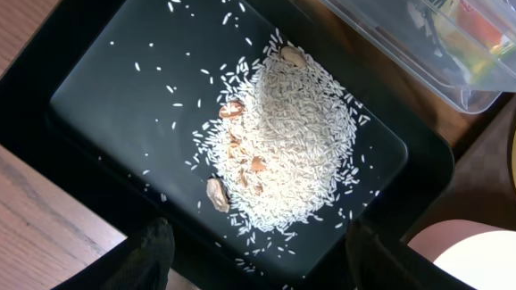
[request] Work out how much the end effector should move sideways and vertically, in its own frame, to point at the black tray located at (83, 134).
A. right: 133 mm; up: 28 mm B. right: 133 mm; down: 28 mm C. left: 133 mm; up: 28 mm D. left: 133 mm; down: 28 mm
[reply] D
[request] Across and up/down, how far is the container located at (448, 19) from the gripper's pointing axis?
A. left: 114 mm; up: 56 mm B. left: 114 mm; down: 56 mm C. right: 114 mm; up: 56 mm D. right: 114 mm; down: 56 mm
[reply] C
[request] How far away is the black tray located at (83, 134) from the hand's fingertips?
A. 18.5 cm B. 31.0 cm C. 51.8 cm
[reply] A
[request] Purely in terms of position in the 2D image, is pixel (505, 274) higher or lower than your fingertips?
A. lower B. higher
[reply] A
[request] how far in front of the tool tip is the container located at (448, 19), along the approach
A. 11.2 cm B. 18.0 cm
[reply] A
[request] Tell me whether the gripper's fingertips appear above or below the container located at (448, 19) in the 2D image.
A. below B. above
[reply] A
